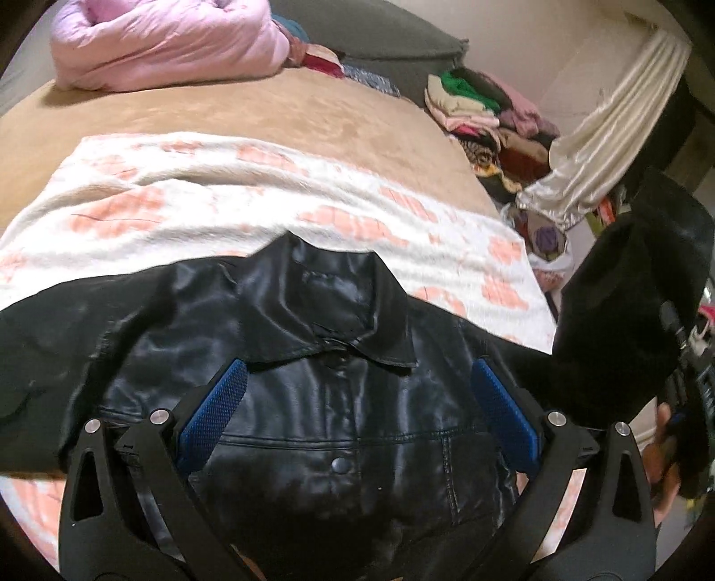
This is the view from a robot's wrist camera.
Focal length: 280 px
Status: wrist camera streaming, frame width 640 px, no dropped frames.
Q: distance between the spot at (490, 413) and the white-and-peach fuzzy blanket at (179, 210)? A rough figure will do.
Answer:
356 millimetres
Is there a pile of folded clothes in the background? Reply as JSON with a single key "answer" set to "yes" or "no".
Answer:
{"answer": "yes"}
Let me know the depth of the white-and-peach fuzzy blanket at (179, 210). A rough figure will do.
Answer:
276 millimetres
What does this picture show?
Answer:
A gripper with blue pads is held over a shiny black jacket spread on a patterned blanket, with a pink quilt and a pile of clothes in the background.
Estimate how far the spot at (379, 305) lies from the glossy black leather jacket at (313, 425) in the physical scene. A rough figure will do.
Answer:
144 millimetres
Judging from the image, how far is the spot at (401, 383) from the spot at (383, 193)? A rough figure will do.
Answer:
359 millimetres
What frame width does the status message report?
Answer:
The reported frame width is 640 px.
